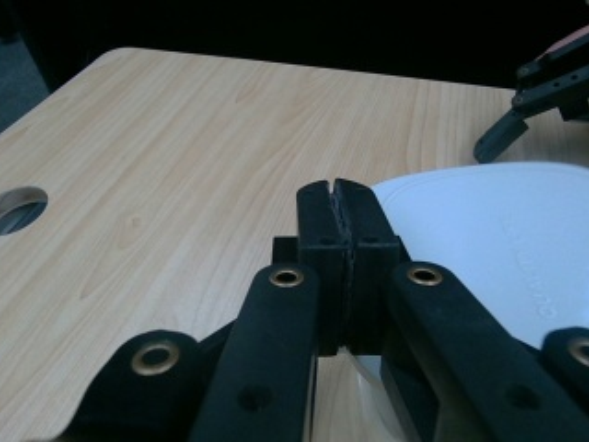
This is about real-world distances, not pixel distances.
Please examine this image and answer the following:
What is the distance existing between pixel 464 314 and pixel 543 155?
29.5cm

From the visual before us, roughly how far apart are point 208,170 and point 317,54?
1.052 feet

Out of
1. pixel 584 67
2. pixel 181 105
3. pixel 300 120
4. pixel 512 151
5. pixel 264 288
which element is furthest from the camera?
pixel 181 105

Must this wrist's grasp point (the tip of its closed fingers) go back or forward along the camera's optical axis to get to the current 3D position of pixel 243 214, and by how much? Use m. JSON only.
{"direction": "forward", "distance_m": 0.167}

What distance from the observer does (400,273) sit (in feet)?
0.254

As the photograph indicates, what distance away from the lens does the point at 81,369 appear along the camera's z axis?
0.702ft

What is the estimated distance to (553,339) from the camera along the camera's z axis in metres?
0.061

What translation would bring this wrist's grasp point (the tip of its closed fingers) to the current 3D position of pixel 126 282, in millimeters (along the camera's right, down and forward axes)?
(-116, 36, 137)

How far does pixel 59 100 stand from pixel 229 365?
1.403 feet

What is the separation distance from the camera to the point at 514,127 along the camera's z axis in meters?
0.278

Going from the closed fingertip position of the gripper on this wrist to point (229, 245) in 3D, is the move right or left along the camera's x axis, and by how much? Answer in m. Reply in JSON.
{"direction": "left", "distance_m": 0.055}

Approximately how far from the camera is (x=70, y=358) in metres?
0.218

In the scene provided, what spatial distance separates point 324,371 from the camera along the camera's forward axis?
0.668ft

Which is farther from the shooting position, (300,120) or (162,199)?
(300,120)

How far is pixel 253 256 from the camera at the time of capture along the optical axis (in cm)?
25.4

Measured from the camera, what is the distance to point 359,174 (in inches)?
11.68

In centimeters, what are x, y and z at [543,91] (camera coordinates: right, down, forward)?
(16.8, -8.7, 26.3)

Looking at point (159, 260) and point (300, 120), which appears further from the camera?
point (300, 120)

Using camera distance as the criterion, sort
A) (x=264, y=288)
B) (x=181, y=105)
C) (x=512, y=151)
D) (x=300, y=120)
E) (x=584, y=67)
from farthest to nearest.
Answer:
1. (x=181, y=105)
2. (x=300, y=120)
3. (x=512, y=151)
4. (x=584, y=67)
5. (x=264, y=288)

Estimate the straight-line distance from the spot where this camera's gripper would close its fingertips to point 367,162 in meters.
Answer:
0.203

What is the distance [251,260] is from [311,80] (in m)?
0.214

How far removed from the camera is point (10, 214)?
0.300 meters

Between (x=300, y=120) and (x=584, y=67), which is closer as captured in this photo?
(x=584, y=67)

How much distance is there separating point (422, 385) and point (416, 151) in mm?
261

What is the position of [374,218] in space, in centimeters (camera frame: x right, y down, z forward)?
(1.9, -0.1, 9.4)

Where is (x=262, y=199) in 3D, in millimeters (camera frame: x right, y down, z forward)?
(-23, -15, 286)

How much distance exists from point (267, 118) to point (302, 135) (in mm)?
40
